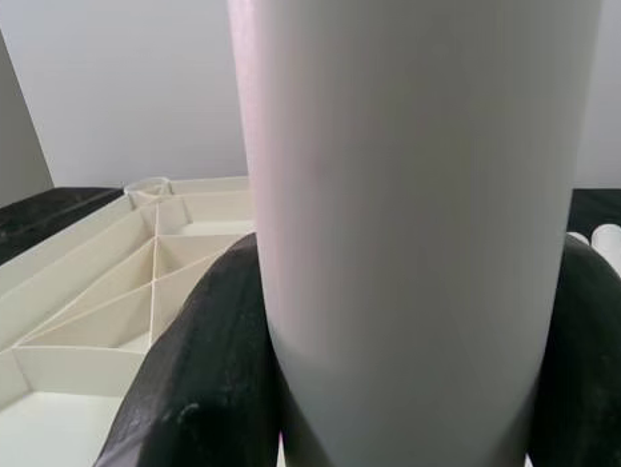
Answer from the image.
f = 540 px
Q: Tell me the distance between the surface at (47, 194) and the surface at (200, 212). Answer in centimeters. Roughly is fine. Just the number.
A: 40
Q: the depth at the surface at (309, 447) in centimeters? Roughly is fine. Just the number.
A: 7
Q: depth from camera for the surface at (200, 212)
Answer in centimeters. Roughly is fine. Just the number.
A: 57
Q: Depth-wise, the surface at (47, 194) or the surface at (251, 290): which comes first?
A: surface at (251, 290)
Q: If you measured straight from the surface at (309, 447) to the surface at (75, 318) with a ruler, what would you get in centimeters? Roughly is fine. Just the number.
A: 35
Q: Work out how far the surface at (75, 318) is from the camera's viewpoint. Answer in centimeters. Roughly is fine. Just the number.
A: 38
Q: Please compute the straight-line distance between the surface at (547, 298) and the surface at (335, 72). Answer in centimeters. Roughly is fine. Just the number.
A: 3
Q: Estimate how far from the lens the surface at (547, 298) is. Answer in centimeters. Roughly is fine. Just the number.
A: 6
